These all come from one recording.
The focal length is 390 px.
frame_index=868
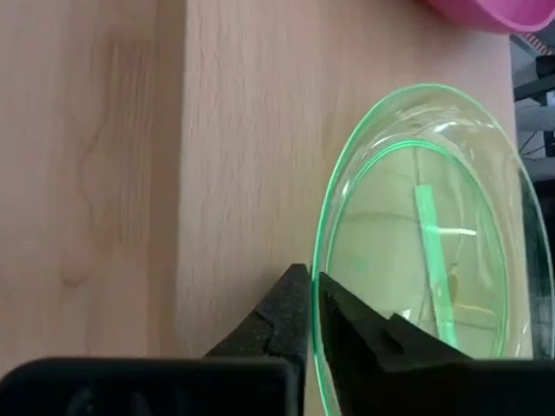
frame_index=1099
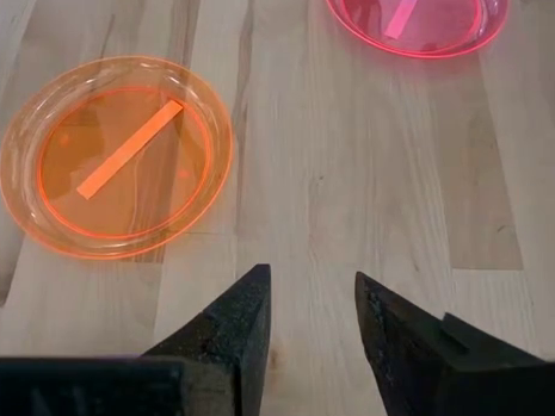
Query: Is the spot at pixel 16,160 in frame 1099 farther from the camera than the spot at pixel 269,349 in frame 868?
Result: yes
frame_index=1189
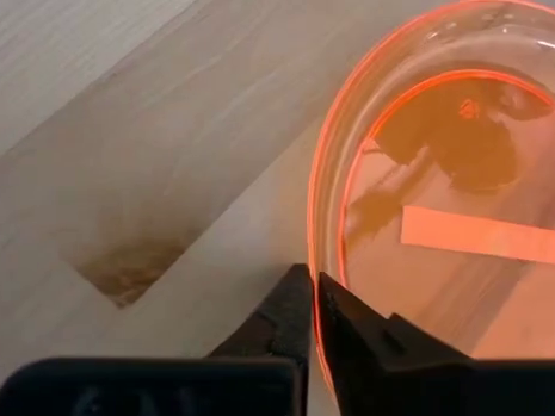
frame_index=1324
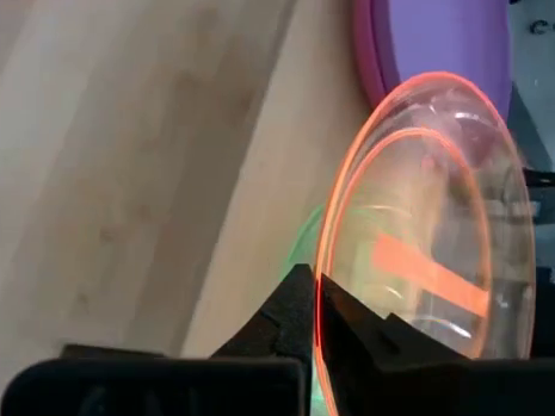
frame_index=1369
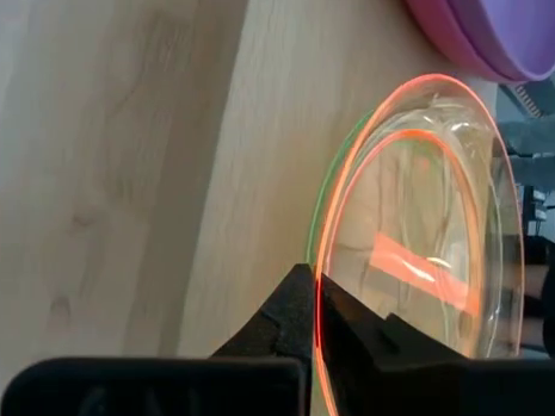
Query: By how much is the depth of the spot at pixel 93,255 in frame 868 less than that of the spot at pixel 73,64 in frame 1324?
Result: 5.5 centimetres
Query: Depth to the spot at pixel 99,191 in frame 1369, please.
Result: 23.1 centimetres
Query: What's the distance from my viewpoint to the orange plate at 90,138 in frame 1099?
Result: 27.7 centimetres
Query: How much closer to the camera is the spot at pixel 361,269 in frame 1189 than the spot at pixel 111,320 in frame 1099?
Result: 11.2 centimetres
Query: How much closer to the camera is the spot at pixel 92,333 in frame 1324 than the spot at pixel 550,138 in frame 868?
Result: 203.3 centimetres
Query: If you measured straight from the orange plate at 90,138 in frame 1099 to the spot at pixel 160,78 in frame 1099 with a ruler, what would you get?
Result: 7.1 centimetres
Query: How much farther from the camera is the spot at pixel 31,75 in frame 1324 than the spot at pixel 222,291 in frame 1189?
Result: 14.5 centimetres
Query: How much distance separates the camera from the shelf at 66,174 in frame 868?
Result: 20.7 centimetres
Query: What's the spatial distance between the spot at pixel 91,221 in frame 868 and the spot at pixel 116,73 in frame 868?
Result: 8.9 centimetres
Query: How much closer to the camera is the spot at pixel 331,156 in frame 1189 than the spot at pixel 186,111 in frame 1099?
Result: 16.9 centimetres
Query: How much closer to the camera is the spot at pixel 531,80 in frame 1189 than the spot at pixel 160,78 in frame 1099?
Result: 15.1 centimetres
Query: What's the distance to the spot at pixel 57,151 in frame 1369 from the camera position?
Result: 21.7 centimetres
